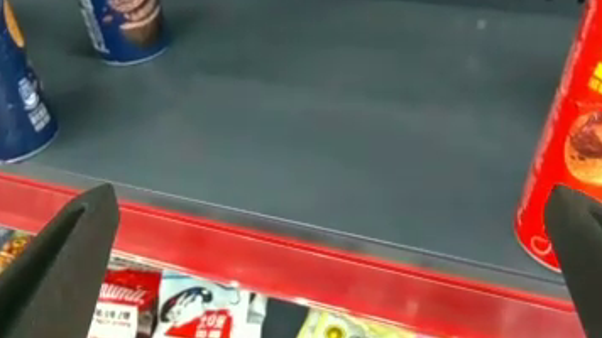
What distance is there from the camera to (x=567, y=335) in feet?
0.919

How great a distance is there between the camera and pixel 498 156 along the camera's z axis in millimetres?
356

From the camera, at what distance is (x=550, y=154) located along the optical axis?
0.251 metres

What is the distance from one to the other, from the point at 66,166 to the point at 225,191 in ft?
0.392

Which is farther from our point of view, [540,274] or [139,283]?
[139,283]

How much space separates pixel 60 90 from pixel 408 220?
30.8 cm

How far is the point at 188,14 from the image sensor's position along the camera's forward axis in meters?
0.537

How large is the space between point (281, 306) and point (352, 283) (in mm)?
468

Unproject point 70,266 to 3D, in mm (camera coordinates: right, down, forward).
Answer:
(-41, 17, 95)

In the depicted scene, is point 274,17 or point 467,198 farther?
point 274,17

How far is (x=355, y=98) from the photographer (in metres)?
0.416

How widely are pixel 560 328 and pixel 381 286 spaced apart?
0.304 feet

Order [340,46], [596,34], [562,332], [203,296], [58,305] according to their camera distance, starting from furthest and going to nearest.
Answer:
[203,296] → [340,46] → [562,332] → [596,34] → [58,305]

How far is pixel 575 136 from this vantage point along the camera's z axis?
0.767 feet

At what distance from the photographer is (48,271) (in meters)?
0.092

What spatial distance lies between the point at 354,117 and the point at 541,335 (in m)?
0.189

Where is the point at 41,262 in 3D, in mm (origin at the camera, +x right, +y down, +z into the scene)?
(-45, 16, 94)

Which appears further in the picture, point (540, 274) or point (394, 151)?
point (394, 151)

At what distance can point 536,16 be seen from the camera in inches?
19.29

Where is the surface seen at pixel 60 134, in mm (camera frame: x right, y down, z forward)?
(-178, -25, 408)

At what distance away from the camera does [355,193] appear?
1.110ft

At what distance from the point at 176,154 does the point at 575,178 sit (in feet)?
0.804

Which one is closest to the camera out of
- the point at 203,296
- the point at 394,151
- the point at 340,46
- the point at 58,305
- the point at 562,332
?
the point at 58,305
